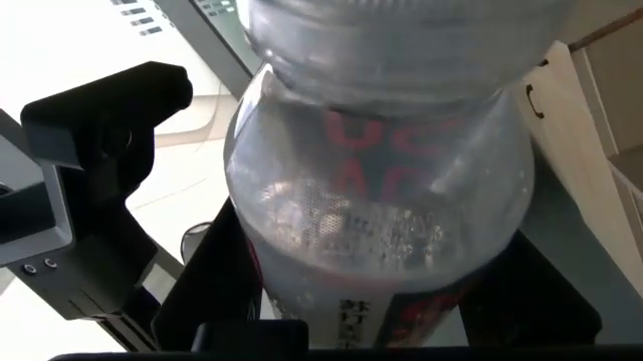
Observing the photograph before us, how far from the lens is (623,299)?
42.75 inches

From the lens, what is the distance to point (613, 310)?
3.542 feet

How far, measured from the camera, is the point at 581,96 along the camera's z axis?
2.005 feet

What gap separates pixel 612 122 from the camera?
621 millimetres

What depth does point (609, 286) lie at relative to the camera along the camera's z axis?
1.142m

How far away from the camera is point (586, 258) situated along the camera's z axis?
1.260 meters

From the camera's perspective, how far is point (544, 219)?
4.976ft

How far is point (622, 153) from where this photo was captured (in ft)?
2.127

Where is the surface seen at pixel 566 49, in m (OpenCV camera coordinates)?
(0.446, -0.232, 0.577)

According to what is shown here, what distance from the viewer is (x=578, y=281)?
1216mm

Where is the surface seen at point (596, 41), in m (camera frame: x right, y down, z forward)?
(0.477, -0.235, 0.551)
